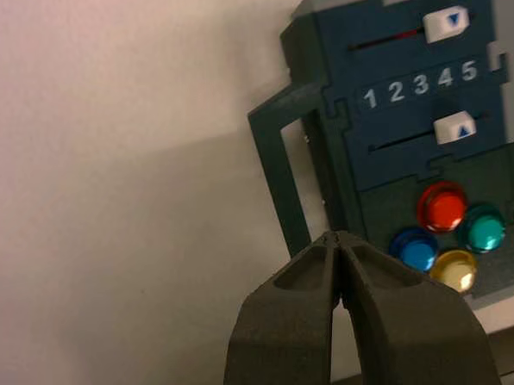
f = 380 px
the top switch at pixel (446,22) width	1.4 centimetres
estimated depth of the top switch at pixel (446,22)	19.1 centimetres
